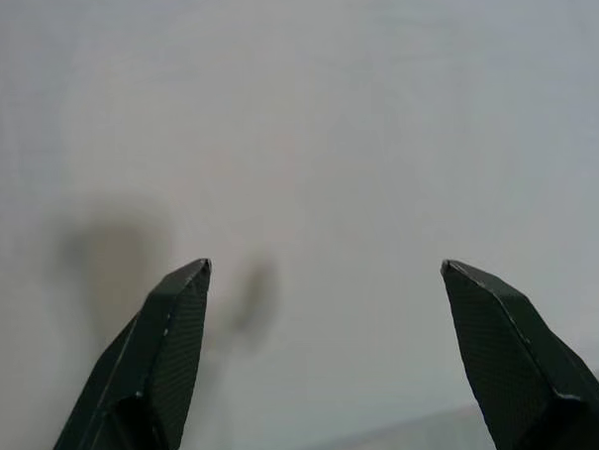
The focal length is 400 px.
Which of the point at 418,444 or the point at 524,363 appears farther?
the point at 418,444

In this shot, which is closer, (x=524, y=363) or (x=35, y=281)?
(x=524, y=363)

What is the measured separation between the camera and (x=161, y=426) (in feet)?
0.233

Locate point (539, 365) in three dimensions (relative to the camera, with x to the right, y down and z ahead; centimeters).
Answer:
(4.1, 2.4, 6.9)

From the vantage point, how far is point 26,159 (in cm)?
27.0

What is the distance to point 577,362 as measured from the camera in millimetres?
70

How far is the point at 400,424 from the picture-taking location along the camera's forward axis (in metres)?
0.288

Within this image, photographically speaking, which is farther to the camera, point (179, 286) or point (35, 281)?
point (35, 281)

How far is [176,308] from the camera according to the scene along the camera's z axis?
8.1 cm

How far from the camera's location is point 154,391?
68 mm

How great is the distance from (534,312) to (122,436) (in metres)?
0.078

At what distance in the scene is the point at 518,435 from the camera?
0.243ft

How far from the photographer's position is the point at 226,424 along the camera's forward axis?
0.263 m

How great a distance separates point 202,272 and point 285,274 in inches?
7.24

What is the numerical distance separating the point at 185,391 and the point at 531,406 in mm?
66

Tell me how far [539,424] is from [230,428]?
23.5 centimetres

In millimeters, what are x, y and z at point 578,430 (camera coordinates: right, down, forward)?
(45, 33, 65)

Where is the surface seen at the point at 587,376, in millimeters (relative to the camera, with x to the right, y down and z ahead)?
(48, 25, 67)

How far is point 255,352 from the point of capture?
0.274m
